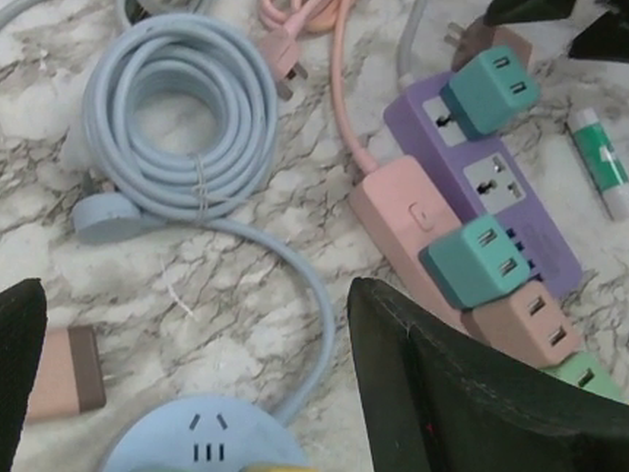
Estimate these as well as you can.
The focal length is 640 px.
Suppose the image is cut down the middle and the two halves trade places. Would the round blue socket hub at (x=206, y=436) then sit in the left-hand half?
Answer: no
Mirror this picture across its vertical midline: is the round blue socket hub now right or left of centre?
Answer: right
